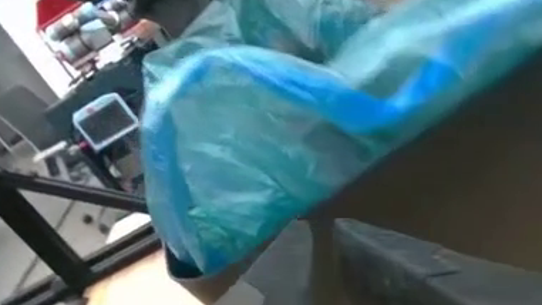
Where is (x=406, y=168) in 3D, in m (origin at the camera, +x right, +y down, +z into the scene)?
(0.048, 0.006, 0.162)

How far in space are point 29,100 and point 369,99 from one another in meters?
3.317

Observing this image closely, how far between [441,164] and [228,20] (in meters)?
0.167

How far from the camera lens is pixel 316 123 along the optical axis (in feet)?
0.465

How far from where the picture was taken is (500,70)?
0.159 m

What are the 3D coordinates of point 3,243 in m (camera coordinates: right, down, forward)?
(-2.225, 0.751, 3.812)

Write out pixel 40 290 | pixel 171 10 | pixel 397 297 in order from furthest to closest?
pixel 40 290
pixel 171 10
pixel 397 297

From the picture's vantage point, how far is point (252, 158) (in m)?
0.142

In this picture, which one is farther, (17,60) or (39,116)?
(17,60)

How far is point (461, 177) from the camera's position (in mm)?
174

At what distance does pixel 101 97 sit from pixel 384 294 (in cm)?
255.5

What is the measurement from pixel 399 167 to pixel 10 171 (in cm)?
65.4

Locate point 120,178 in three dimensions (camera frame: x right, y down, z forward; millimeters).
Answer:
(-931, 162, 2844)

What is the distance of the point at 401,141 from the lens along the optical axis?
156 mm

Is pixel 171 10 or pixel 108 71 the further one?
pixel 108 71

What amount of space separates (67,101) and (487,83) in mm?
2602

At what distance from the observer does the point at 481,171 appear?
17.6 centimetres

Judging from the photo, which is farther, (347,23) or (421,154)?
(347,23)

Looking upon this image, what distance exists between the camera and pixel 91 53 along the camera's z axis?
2450 mm

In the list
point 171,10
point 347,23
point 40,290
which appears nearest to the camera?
point 347,23

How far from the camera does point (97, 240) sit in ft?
9.853

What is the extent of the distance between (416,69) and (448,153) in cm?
3.9

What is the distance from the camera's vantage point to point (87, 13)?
2.433m
